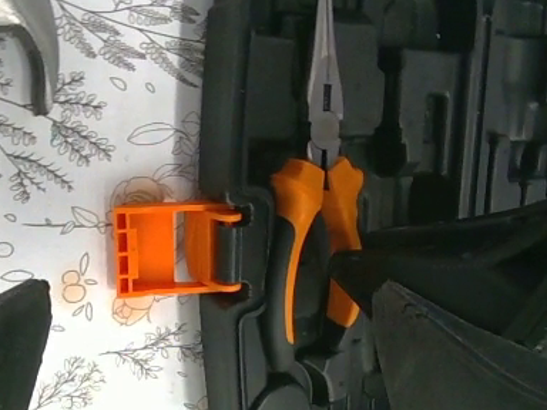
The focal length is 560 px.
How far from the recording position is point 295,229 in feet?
0.740

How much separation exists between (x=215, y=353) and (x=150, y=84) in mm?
112

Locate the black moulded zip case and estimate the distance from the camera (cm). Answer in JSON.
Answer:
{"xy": [405, 17], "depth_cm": 28.7}

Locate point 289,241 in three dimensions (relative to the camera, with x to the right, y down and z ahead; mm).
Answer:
(6, 15, 225)

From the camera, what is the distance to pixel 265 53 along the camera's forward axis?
0.213 meters

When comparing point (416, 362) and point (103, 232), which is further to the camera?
point (103, 232)

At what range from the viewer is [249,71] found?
8.24 inches

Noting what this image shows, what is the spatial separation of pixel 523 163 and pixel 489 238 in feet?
0.504

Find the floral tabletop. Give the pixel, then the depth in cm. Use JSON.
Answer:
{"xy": [121, 88], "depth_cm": 20.8}

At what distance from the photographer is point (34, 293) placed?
5.25 inches

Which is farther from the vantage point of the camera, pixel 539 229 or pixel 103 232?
pixel 103 232

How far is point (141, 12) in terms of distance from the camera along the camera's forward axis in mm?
209

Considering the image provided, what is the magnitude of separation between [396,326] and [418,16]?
0.677 ft

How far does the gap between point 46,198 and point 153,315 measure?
0.223 feet

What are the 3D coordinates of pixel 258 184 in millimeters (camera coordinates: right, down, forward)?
(-6, -8, 218)

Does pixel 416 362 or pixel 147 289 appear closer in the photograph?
pixel 416 362

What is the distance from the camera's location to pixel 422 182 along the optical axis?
30.2cm

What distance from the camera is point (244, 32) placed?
0.202 m

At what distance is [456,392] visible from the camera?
101mm
